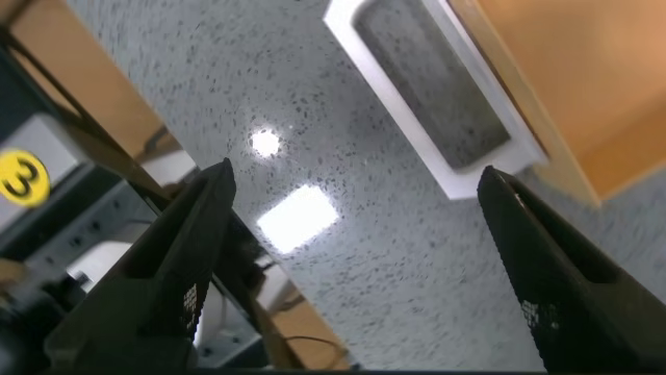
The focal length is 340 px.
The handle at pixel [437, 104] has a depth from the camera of 23 cm.
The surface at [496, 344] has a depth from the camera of 27 cm.
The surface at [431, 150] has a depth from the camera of 21 cm.
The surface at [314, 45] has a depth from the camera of 23 cm.
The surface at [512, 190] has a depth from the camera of 11 cm.
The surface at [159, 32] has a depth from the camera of 24 cm.
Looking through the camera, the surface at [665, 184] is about 23 cm away.
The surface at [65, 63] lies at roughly 31 cm from the camera.
